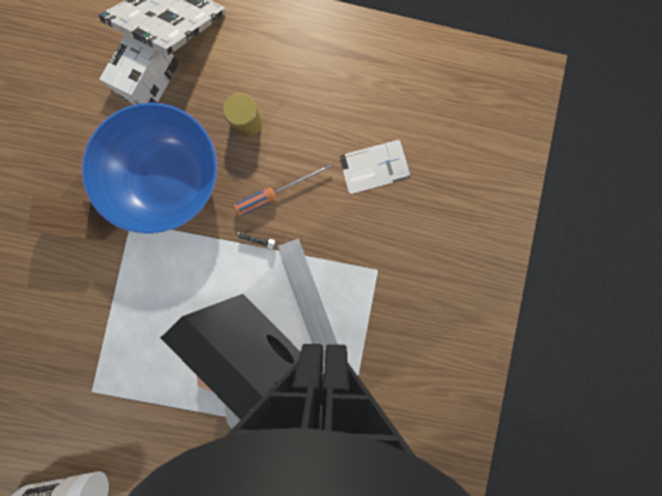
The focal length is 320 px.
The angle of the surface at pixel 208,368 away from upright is 90 deg.
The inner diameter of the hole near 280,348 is 4.3 centimeters.
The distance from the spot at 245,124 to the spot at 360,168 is 15.6 centimeters.
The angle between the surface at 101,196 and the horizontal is 64 deg.
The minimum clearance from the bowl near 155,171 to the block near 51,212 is 1.2 centimeters.
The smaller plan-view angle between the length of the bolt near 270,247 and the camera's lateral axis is 16 deg.
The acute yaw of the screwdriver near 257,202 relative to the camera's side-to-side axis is 26 deg.
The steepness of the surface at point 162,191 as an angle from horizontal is 0 deg.
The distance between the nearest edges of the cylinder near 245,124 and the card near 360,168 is 11.2 centimeters.
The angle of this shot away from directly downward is 3 deg.
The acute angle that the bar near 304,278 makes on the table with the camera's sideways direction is 69 deg.
